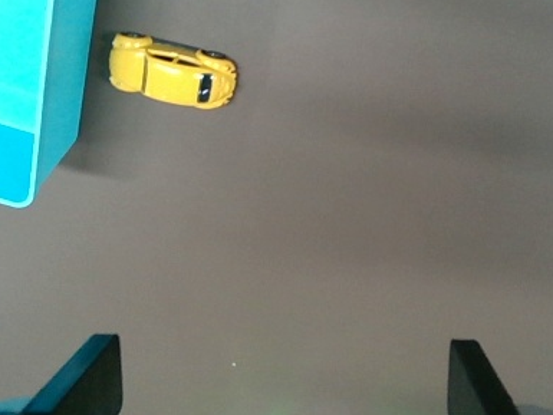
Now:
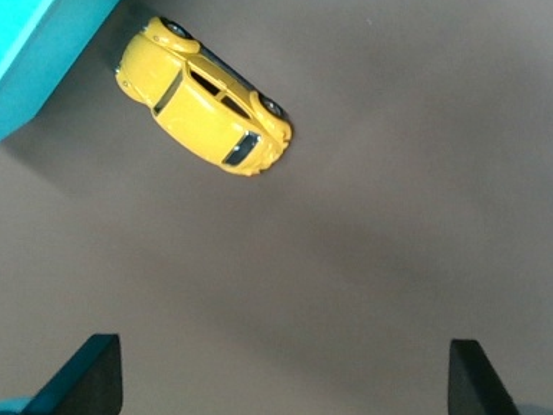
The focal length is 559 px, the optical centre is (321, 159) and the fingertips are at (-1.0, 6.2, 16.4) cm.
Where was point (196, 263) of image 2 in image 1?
[222, 184]
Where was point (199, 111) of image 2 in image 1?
[167, 76]
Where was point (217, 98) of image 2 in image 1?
[174, 62]
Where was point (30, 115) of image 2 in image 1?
[74, 138]
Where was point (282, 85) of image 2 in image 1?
[214, 38]
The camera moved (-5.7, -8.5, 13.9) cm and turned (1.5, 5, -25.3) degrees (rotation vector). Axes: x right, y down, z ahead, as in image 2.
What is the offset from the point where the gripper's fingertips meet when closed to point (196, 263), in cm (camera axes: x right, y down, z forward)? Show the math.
Match in image 1: (222, 184)
Lens distortion: small
Corrected for the turn = (222, 184) rotated by (-1.5, -5, 25.3) degrees = (168, 142)
Disparity in y = 142 - 263 = -121 px
Pixels from centre = 142 - 159 = -17 px
Depth = (focal length · move down - pixels from centre · move ahead) / disparity = (559 · (-8.5) - (-17) · 13.9) / (-121) = (-4751.5 - (-236.3)) / (-121) = -4515.2 / (-121) = 37.3 cm
Right of the camera = (x - centre x) · depth / focal length = (196 - 321) · 37.3 / 559 = -8.3 cm
Down from the camera = (y - centre y) · depth / focal length = (263 - 159) · 37.3 / 559 = 6.9 cm
Offset = (right, down, depth) - fingertips = (-8.3, 6.9, 37.3) - (-1.0, 6.2, 16.4) = (-7.3, 0.7, 20.9) cm
Would closing now pinch that exact spot? no
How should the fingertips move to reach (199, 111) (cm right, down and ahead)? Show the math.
Match in image 1: (167, 76)
Lens distortion: small
Corrected for the turn = (167, 76) rotated by (-1.5, -5, 25.3) degrees = (164, 19)
Disparity in y = 19 - 111 = -92 px
Pixels from centre = 19 - 159 = -140 px
Depth = (focal length · move down - pixels from centre · move ahead) / disparity = (559 · (-8.5) - (-140) · 13.9) / (-92) = (-4751.5 - (-1946)) / (-92) = -2805.5 / (-92) = 30.5 cm
Right of the camera = (x - centre x) · depth / focal length = (199 - 321) · 30.5 / 559 = -6.7 cm
Down from the camera = (y - centre y) · depth / focal length = (111 - 159) · 30.5 / 559 = -2.6 cm
Offset = (right, down, depth) - fingertips = (-6.7, -2.6, 30.5) - (-1.0, 6.2, 16.4) = (-5.7, -8.8, 14.1) cm
Would closing now pinch that exact spot? no
